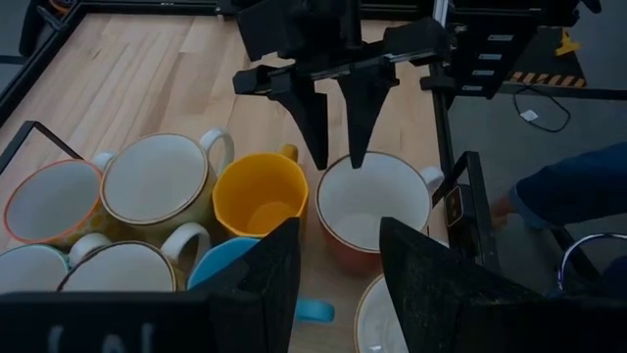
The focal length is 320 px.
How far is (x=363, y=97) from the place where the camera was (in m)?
0.251

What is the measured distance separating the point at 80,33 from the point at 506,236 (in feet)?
4.860

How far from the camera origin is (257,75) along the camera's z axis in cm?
28.3

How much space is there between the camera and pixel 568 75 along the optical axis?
64.90 inches

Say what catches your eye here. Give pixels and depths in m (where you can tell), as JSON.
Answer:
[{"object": "orange mug", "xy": [261, 200], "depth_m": 0.368}, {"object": "red mug", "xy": [377, 212]}]

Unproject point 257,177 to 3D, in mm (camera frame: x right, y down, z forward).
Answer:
(-62, -2, 335)

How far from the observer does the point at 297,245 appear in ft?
0.305

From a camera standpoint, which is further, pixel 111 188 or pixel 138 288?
pixel 111 188

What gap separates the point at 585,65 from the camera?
173.4 cm

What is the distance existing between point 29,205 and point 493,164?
157.2 cm

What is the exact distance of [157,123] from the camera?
523 mm

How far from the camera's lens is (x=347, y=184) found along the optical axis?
294 mm

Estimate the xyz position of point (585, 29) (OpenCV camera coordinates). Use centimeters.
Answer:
(161.1, -89.8, 187.8)

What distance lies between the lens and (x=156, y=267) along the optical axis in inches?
9.55

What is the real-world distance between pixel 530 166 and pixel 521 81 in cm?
54.2

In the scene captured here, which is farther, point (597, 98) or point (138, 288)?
point (597, 98)

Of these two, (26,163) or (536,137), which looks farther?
(536,137)

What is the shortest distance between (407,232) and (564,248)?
1.428 m
